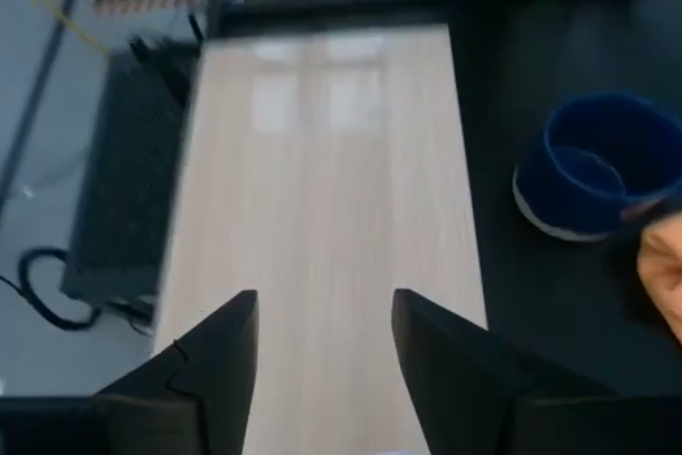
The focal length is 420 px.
**The dark blue mug at (613, 160): how far in front of the fingers, along the direction the hand points?**
0.288 m.

**Would lining up on the dark blue mug at (613, 160) mean heading right? True or false?**
True.

